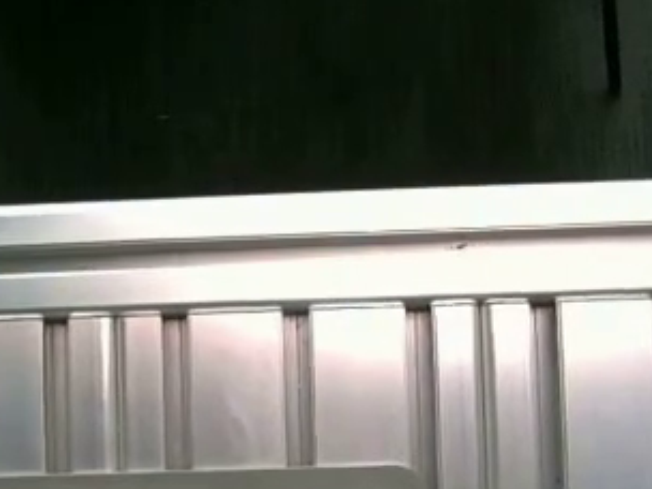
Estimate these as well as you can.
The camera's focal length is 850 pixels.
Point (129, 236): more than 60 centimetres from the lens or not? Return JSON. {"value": false}
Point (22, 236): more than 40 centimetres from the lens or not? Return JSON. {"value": false}
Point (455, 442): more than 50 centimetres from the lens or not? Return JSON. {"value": false}
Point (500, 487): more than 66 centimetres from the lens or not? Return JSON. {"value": false}
